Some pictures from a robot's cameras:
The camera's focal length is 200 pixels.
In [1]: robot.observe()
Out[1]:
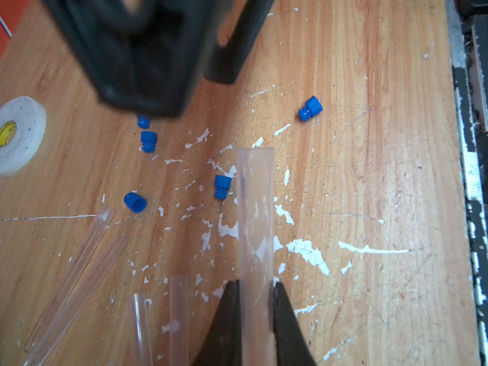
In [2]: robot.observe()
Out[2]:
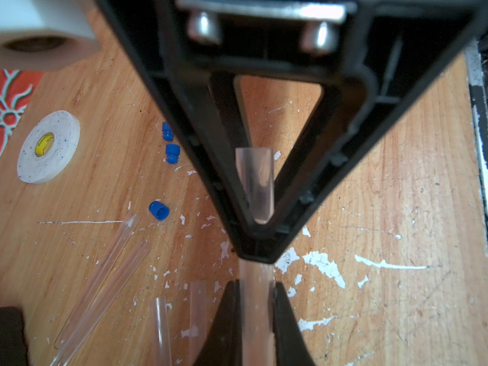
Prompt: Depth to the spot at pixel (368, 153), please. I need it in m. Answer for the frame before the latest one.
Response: About 0.173 m

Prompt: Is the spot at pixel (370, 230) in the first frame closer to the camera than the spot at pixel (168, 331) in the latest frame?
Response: Yes

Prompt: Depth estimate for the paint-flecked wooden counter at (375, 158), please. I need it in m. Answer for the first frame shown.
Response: About 0.170 m

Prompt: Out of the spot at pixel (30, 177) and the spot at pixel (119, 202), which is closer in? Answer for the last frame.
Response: The spot at pixel (119, 202)

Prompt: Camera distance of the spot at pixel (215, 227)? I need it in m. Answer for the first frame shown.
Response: About 0.204 m

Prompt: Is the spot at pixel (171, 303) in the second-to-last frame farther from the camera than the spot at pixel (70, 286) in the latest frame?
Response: No

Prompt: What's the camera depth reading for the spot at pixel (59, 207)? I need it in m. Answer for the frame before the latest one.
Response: About 0.279 m

